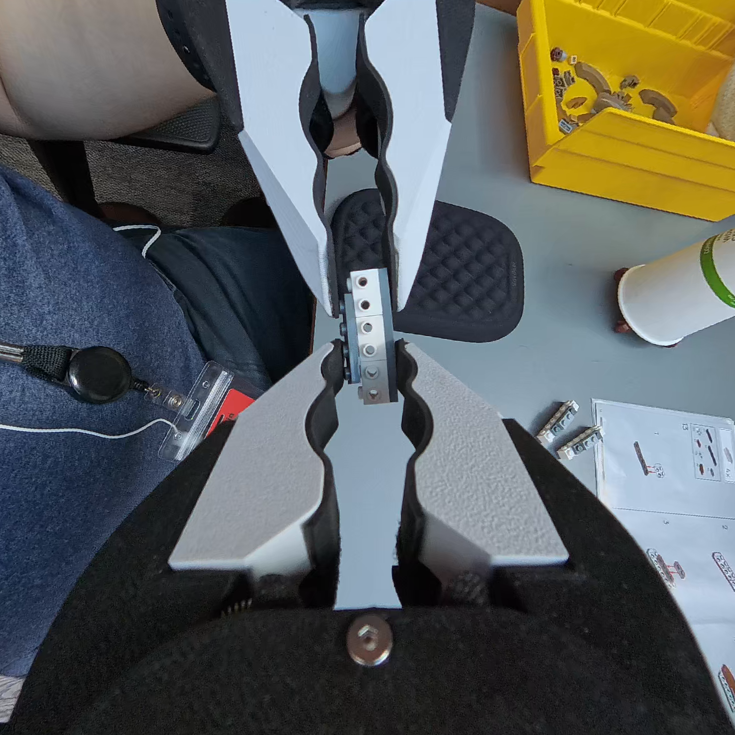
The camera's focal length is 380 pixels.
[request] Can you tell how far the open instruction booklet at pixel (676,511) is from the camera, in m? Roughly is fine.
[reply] Maybe 0.35 m.
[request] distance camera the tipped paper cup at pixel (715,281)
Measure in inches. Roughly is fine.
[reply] Roughly 12 in from the viewpoint.
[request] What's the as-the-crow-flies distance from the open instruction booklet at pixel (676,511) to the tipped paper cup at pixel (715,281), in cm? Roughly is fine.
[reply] Looks like 21 cm.
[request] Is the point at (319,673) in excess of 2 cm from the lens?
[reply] Yes.
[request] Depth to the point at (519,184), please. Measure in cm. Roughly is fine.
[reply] 40 cm or so.
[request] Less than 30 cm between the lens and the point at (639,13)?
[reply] No.
